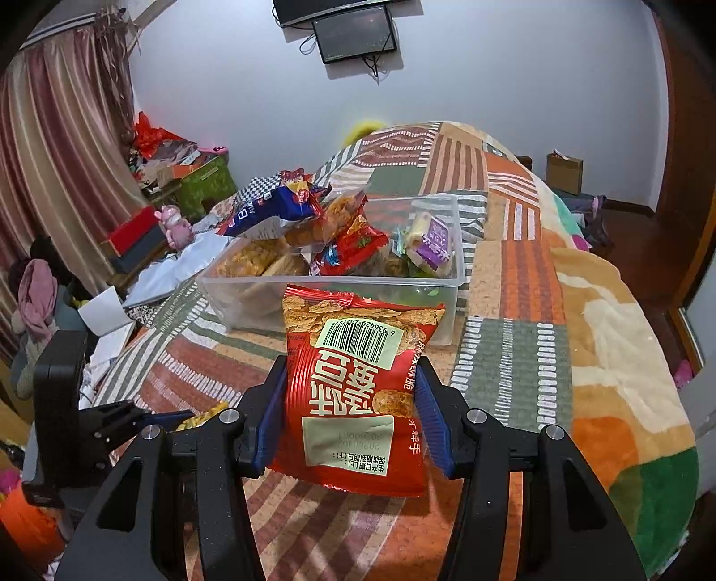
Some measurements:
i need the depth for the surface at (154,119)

About 141.0 centimeters from the camera.

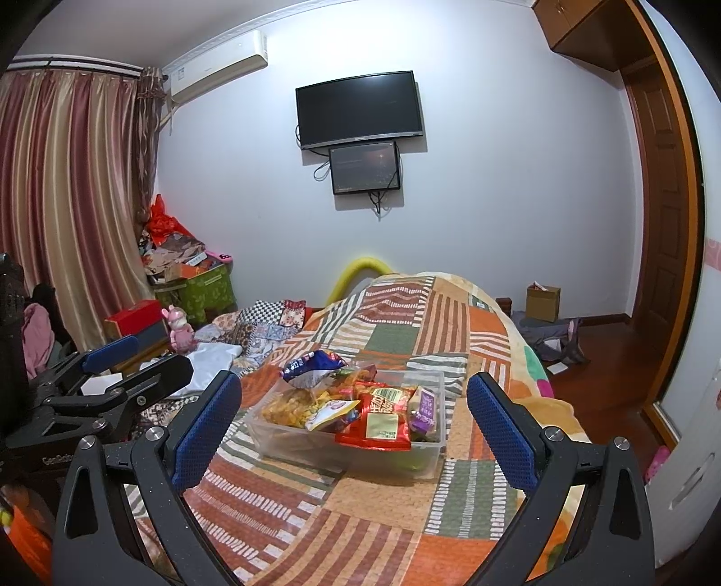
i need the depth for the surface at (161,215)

About 180.6 centimeters from the camera.

